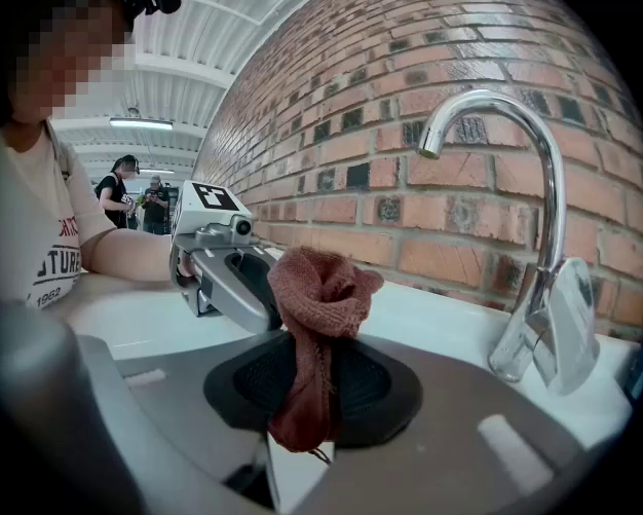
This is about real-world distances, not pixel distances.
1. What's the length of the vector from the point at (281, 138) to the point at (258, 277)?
44.4 cm.
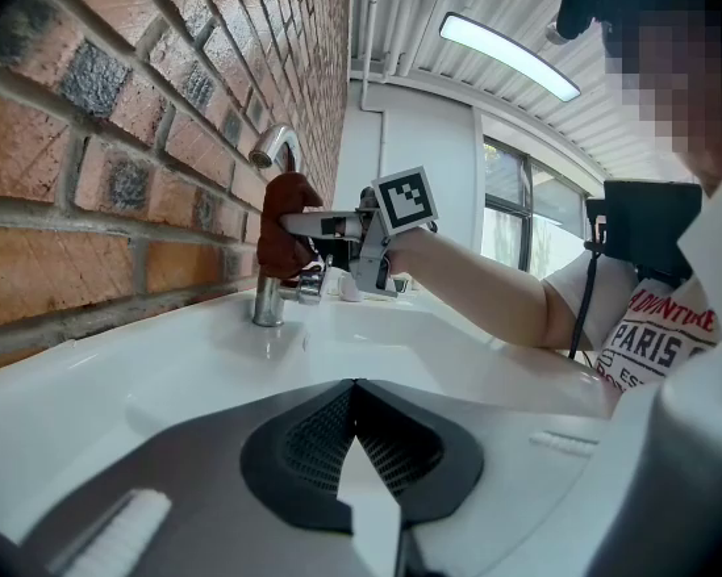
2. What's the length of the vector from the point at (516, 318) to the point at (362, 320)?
36.6 cm.
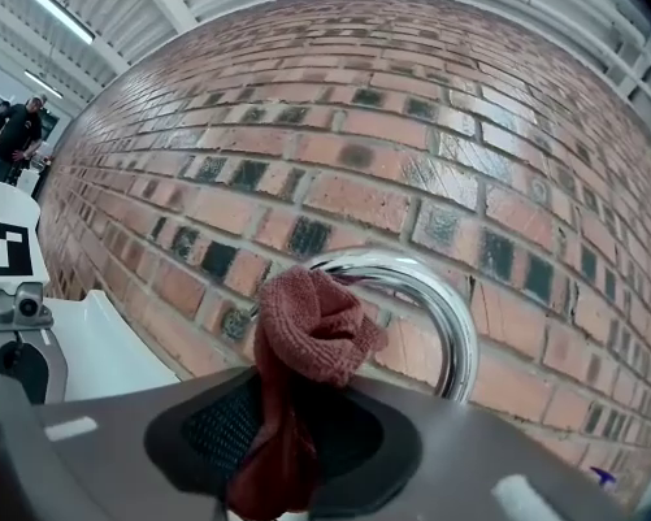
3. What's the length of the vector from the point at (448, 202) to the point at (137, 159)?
62.7 cm.
